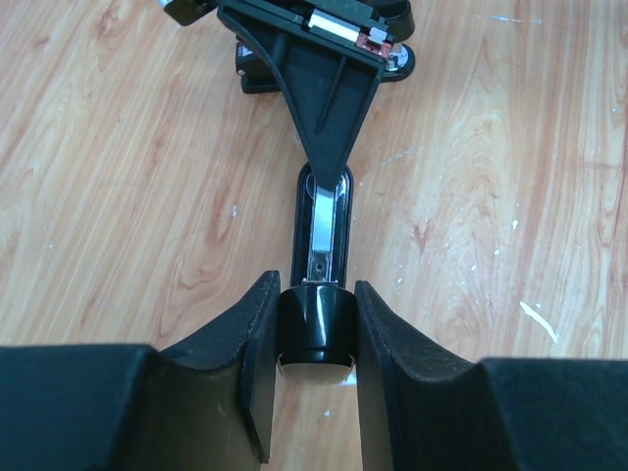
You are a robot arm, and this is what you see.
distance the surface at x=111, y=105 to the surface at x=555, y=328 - 418 millimeters
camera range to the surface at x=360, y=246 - 295 millimeters
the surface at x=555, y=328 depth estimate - 263 millimeters
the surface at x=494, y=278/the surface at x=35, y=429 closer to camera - the surface at x=35, y=429
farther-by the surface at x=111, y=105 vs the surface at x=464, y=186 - 61 millimeters
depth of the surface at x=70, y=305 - 309 millimeters
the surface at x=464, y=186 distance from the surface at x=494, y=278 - 73 millimeters
